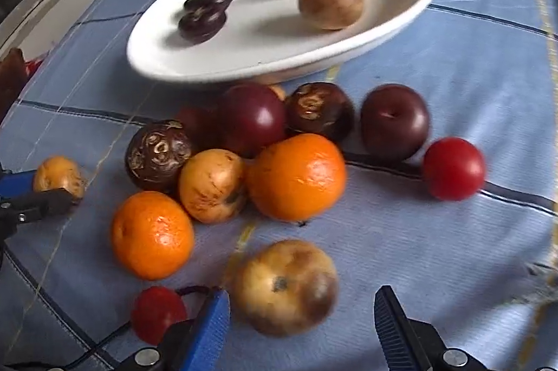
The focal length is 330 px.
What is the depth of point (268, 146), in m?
0.163
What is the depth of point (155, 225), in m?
0.152
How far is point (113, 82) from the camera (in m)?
0.285
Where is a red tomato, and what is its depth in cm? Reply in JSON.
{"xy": [453, 166], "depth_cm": 14.0}
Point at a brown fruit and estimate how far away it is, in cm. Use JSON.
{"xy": [284, 290], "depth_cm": 13.2}
